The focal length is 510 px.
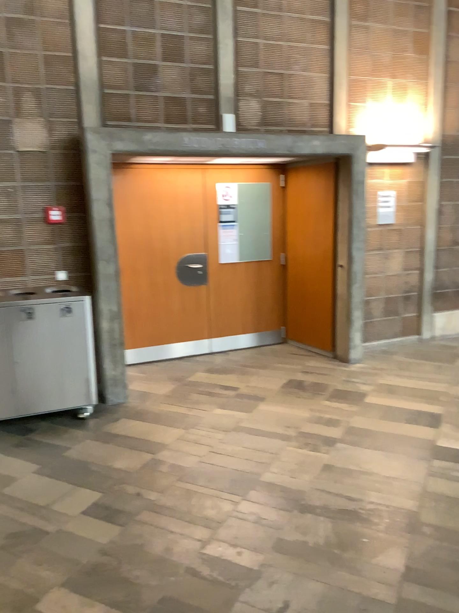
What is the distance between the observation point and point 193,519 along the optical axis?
2.68m

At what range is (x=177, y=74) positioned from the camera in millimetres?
4441

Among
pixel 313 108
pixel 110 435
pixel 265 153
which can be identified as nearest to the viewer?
pixel 110 435

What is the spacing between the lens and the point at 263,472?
3146 millimetres

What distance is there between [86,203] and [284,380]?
2387 mm

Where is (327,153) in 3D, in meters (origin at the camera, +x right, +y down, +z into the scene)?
(0.94, -1.39, 4.82)

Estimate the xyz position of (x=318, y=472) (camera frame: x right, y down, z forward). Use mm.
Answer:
(550, 1056, 3119)

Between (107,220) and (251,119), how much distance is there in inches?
67.3

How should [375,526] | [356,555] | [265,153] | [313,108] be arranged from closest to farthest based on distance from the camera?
[356,555] < [375,526] < [265,153] < [313,108]

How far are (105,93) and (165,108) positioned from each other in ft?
1.71

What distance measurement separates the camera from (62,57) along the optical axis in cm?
409

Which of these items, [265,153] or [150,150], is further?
[265,153]

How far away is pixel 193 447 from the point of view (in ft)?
11.5

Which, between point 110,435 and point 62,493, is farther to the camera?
point 110,435

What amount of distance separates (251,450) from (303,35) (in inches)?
150

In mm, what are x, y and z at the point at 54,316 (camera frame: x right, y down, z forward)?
(-1308, 123, 3822)

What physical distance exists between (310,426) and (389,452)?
0.63 meters

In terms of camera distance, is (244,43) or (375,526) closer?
(375,526)

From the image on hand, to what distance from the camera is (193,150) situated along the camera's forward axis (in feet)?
14.3

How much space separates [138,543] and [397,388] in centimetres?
279

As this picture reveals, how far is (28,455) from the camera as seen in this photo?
343 cm

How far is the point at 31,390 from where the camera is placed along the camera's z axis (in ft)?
12.6

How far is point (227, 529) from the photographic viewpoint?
8.52 ft
